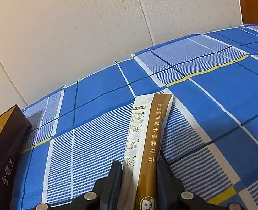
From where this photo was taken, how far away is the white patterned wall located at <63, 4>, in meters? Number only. 0.309
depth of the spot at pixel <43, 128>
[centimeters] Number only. 24.9
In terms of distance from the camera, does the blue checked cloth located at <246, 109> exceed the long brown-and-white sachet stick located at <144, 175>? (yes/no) Yes.
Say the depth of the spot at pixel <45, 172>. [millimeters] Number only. 166
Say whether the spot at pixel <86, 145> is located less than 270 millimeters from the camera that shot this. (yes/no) Yes.
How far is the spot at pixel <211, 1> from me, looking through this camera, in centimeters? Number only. 37.0
